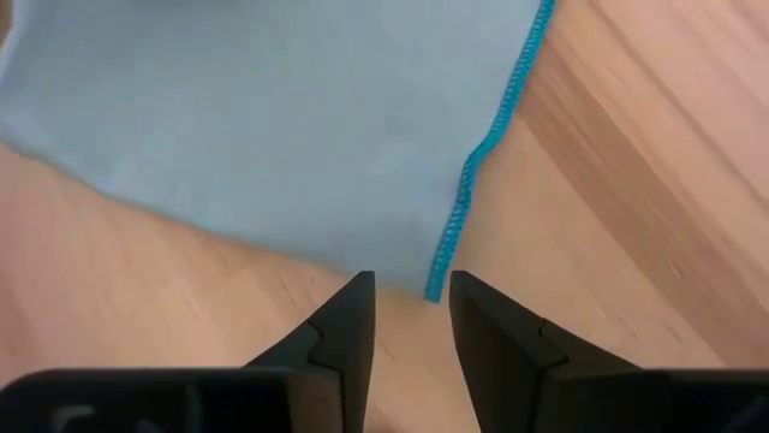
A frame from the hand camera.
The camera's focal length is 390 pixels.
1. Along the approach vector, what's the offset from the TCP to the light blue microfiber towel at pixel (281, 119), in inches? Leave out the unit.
3.2
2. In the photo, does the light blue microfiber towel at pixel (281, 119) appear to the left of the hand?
yes
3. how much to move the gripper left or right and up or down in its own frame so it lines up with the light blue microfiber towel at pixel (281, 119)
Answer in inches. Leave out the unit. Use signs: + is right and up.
[-2.2, 1.4]
